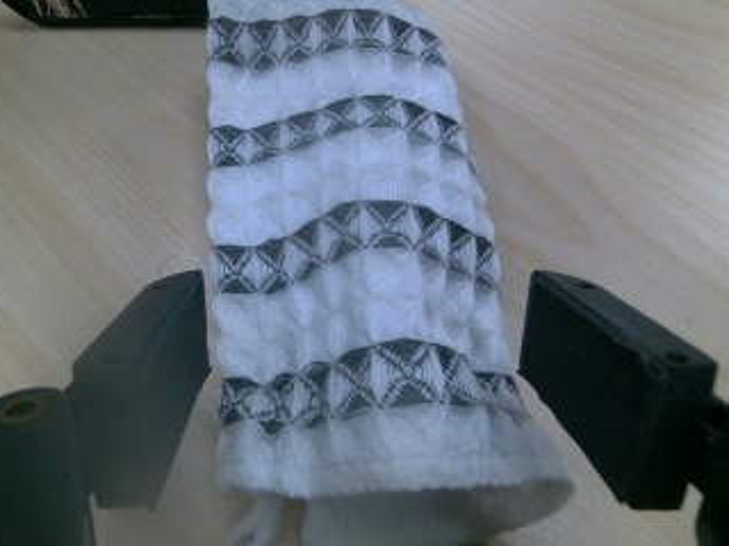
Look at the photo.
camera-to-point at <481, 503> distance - 10.3 cm.
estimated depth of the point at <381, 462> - 8.0 cm.
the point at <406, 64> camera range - 13.9 cm.
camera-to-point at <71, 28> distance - 18.3 cm.
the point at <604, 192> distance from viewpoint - 16.0 cm.
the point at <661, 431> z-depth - 7.0 cm.
